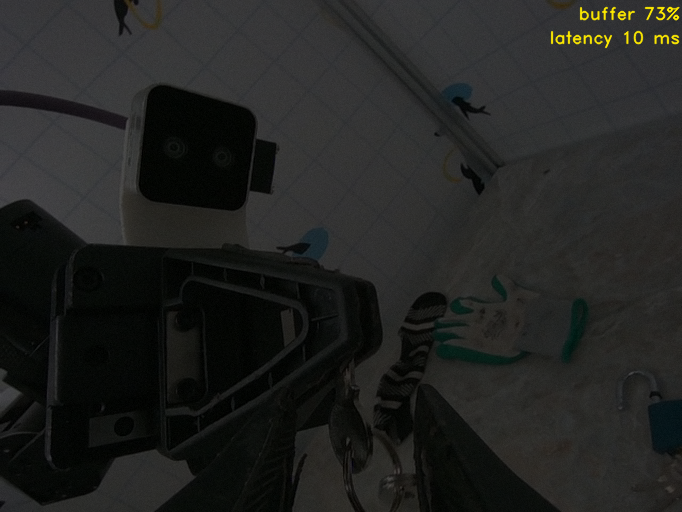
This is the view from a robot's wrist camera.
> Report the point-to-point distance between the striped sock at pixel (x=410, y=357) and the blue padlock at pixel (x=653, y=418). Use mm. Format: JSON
{"estimate_mm": 323}
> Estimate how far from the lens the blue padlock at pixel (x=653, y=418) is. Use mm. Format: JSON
{"estimate_mm": 311}
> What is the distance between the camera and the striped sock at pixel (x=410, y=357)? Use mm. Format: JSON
{"estimate_mm": 602}
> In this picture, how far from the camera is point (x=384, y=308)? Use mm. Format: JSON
{"estimate_mm": 815}
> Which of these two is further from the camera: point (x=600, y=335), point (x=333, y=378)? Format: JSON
{"estimate": "point (x=600, y=335)"}
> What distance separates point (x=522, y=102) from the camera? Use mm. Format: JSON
{"estimate_mm": 701}
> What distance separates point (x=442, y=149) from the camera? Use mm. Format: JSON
{"estimate_mm": 850}
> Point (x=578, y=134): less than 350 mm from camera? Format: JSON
{"estimate": false}
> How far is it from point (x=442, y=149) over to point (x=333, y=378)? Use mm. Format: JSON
{"estimate_mm": 813}
